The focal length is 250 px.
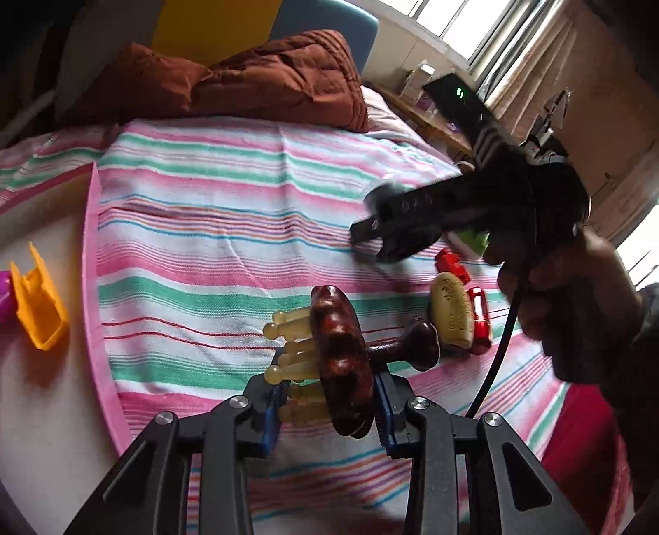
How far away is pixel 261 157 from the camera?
237 millimetres

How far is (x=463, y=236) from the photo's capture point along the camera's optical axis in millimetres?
277

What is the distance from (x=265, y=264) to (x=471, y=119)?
6.30 inches

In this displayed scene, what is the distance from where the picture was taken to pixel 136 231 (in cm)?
12.9

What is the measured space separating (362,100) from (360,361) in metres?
0.489

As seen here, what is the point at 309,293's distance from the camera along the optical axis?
16.7 centimetres

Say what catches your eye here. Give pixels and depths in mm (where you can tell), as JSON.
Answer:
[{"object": "brown quilt", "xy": [255, 78], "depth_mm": 240}, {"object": "dark brown wooden massager", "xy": [342, 362], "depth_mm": 81}, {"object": "striped bedspread", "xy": [214, 214], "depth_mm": 172}, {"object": "pink-rimmed tray", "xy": [93, 264]}]

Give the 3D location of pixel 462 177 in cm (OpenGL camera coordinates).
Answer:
(6.6, 5.4, -10.3)

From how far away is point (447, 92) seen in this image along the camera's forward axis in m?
0.105

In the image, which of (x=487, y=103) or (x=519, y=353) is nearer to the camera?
(x=519, y=353)

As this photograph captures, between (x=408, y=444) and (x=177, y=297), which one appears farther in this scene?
(x=177, y=297)

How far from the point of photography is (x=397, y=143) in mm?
451

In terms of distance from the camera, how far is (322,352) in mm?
85

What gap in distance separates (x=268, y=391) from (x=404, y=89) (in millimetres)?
1205

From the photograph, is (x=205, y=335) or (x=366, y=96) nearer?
(x=205, y=335)

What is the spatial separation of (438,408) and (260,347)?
97 millimetres

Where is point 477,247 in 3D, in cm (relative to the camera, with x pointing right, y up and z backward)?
(18.9, 5.0, -27.4)

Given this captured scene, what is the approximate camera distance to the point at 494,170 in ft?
0.298
